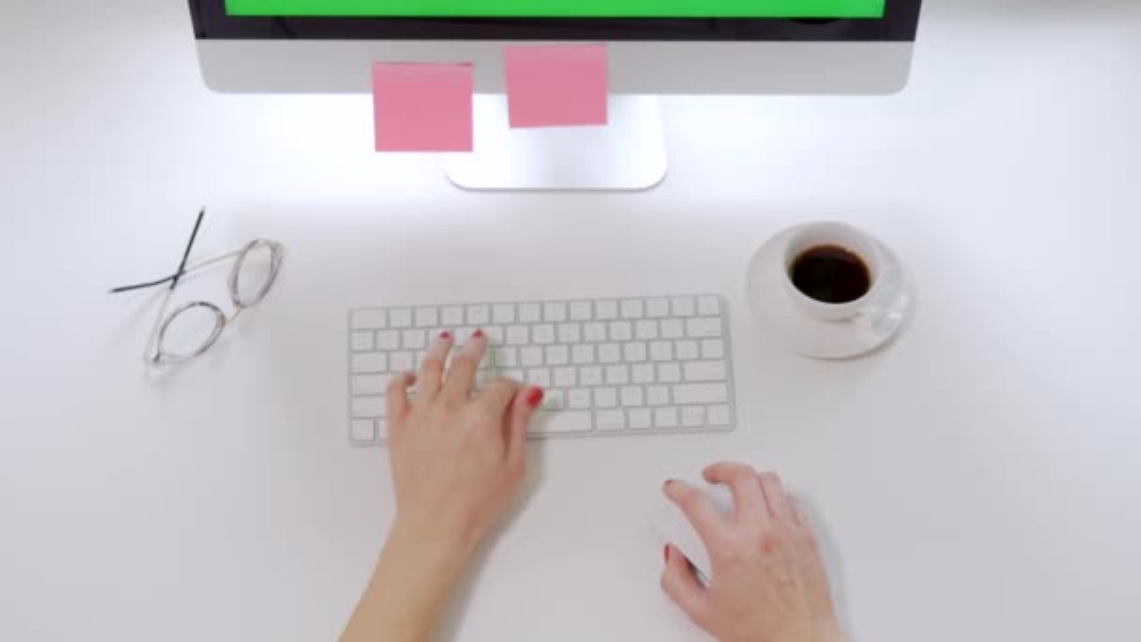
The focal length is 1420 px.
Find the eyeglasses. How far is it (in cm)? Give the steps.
Position in the image: (203, 314)
Endpoints: (143, 357), (278, 243)
Span in the image = √((278 - 143)² + (357 - 243)²) = 177 px
Real span ≈ 13.4 cm
Distance = focal length × real span / span in the image = 1420 × 13.4 / 177 = 107.5 cm
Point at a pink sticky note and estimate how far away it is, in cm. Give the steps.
Position in the image: (556, 85)
Endpoints: (507, 85), (607, 85)
Span in the image = 607 - 507 = 100 px
Real span ≈ 7.1 cm
Distance = focal length × real span / span in the image = 1420 × 7.1 / 100 = 100.8 cm
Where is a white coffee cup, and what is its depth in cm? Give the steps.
Position in the image: (836, 241)
Endpoints: (821, 320), (843, 224)
Span in the image = √((843 - 821)² + (320 - 224)²) = 98 px
Real span ≈ 7.1 cm
Distance = focal length × real span / span in the image = 1420 × 7.1 / 98 = 102.9 cm
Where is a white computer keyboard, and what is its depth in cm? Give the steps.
Position in the image: (563, 359)
Endpoints: (349, 355), (729, 366)
Span in the image = √((729 - 349)² + (366 - 355)²) = 380 px
Real span ≈ 28.0 cm
Distance = focal length × real span / span in the image = 1420 × 28.0 / 380 = 104.6 cm
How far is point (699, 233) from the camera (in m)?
1.104
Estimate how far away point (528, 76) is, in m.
1.004
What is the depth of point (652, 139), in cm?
113.0
